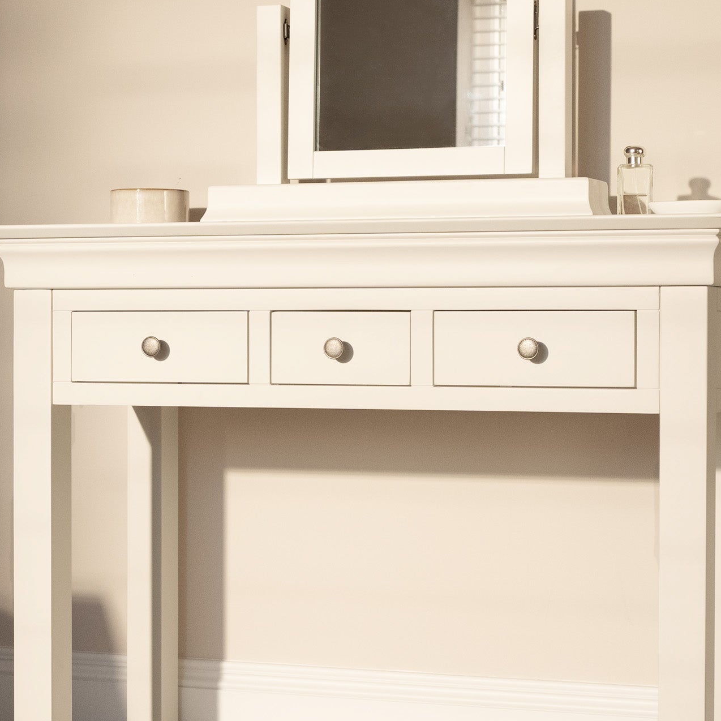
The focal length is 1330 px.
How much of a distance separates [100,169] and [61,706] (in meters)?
1.00

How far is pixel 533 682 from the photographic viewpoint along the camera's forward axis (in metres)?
2.32

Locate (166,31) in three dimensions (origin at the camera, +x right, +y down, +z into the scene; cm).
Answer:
(-36, -62, 251)

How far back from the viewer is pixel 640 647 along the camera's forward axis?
7.48ft

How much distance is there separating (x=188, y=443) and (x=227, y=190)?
1.71ft

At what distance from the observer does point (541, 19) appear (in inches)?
87.1

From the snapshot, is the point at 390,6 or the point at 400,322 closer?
the point at 400,322

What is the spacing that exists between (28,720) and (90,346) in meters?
0.61

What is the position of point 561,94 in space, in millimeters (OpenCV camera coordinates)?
(334, -441, 2206)

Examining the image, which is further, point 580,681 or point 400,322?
point 580,681

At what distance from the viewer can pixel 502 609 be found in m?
2.35

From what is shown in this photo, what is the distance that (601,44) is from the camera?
2.29m

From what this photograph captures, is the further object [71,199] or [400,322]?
[71,199]

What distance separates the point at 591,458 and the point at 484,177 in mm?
525

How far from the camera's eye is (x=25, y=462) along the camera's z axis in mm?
2128

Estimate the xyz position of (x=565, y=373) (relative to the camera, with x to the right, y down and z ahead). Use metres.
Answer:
(0.29, 0.02, 1.85)

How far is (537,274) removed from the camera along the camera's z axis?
1.87 m

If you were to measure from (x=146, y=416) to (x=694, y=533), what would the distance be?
103 centimetres

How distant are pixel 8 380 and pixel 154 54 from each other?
68cm

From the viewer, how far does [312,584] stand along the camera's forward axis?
95.8 inches

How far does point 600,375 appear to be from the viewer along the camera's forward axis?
6.03 feet
